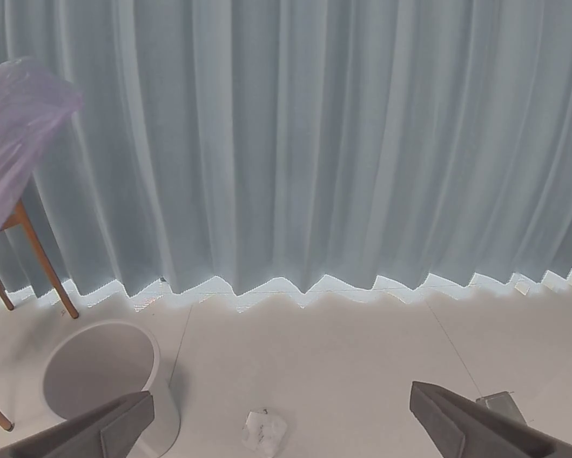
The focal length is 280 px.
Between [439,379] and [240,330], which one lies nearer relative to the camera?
[439,379]

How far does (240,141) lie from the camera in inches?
26.22

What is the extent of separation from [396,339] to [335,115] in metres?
0.618

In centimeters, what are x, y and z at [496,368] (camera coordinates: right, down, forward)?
(58.2, 36.7, 58.9)

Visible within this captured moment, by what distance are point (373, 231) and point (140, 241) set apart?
712 millimetres

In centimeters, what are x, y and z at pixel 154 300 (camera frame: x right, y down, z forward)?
(-44.5, 23.4, 86.1)

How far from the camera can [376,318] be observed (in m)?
0.791

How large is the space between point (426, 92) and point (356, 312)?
0.643 metres

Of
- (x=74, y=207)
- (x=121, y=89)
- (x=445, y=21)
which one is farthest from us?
(x=74, y=207)

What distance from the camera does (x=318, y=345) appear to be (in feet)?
2.328

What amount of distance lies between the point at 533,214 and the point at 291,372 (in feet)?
3.043

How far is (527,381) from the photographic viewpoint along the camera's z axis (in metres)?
0.534

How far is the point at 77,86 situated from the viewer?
55.2 cm

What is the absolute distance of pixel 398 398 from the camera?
55.2cm

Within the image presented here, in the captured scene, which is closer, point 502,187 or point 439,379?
point 439,379

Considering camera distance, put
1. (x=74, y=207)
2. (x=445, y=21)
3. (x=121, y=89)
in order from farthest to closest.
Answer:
(x=74, y=207), (x=121, y=89), (x=445, y=21)

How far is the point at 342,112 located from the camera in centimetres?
65.7

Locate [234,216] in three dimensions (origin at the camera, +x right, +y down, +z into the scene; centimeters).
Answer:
(-13.6, -3.3, 72.5)

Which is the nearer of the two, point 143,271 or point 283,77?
point 283,77

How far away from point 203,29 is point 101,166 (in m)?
0.429

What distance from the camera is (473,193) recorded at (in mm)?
735

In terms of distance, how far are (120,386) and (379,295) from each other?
31.43 inches

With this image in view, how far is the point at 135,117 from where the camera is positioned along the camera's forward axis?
608 millimetres
